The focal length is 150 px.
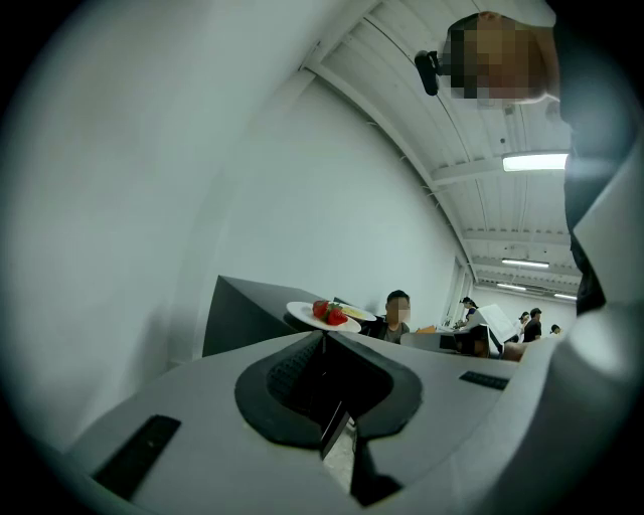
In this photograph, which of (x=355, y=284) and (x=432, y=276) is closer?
(x=355, y=284)

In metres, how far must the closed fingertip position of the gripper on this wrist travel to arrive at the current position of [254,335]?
0.222

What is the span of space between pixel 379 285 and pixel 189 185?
1.627 metres

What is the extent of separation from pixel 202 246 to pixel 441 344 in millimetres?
933

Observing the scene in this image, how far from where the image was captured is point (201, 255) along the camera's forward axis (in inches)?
26.05

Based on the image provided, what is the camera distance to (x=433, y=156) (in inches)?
59.10

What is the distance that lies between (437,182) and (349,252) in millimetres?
1708

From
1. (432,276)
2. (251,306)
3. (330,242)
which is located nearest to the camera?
(251,306)

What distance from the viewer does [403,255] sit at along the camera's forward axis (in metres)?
1.607

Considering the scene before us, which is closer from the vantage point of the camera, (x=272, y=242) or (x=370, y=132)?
(x=272, y=242)

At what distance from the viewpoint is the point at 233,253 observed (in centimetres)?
75.6

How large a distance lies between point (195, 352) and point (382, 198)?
6.157ft

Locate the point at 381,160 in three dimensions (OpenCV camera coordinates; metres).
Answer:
(0.607, -0.995, 1.349)

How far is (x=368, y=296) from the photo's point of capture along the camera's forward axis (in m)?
1.353

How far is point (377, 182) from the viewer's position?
132.1 centimetres

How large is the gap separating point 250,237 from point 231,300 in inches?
21.83

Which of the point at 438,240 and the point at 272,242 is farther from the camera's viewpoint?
the point at 438,240

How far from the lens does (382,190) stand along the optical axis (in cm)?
136.4

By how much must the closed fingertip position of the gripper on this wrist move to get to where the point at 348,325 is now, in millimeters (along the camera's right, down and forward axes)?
(43, 80, 170)

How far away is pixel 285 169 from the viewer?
86.8cm

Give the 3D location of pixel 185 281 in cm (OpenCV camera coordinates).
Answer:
(-70.4, 12.3, 62.2)

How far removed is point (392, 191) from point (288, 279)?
4.502ft

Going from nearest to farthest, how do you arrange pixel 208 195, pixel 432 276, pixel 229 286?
pixel 229 286 < pixel 208 195 < pixel 432 276

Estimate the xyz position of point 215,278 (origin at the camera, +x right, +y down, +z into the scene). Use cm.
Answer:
(-56.7, 11.1, 70.8)

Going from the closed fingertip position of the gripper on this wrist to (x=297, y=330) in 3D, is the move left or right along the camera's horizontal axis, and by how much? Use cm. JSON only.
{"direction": "left", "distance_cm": 4.6}

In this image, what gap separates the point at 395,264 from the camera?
154.2 centimetres

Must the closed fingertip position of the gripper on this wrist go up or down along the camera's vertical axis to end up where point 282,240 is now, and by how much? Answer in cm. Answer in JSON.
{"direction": "up", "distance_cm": 15.2}
